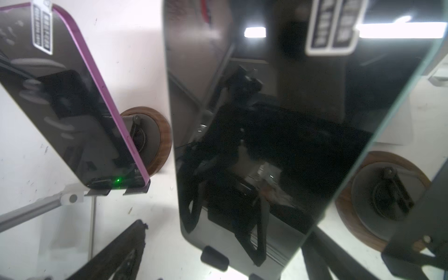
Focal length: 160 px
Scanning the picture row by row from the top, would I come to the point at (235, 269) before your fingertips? No.
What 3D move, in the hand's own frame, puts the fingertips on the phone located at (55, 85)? 0.119 meters to the left, 0.069 meters up, 0.050 meters forward.
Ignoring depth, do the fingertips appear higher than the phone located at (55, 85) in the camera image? No.
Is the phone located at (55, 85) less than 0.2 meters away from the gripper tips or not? Yes.
